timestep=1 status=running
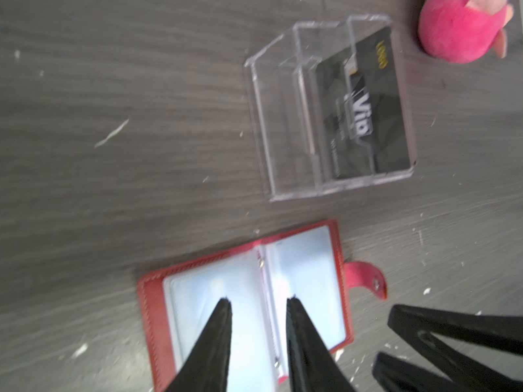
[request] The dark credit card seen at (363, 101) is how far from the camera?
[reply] About 15.2 cm
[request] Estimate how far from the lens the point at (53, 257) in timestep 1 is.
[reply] About 11.7 cm
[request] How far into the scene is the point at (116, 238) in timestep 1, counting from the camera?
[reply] About 13.0 cm
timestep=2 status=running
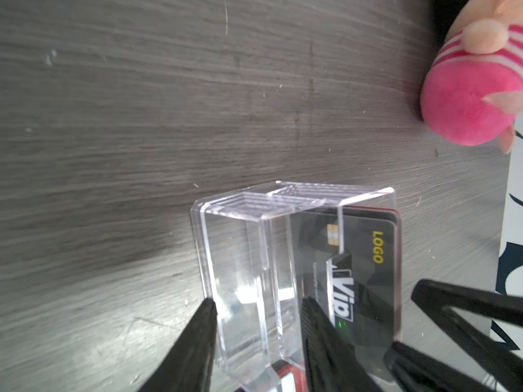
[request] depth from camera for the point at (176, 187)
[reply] About 11.6 cm
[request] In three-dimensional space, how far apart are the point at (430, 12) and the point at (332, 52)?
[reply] About 15.9 cm
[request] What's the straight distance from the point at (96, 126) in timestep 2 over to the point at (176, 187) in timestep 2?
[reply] About 4.3 cm
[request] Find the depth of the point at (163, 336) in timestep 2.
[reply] About 12.4 cm
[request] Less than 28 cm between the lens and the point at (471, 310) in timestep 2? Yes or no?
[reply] Yes
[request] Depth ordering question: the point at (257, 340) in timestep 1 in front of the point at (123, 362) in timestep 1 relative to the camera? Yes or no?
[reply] No
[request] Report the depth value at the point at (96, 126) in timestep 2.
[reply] About 9.5 cm
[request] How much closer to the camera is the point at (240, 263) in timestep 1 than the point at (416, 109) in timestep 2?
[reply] 7.4 cm
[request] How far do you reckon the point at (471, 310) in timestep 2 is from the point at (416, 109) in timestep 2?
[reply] About 19.2 cm
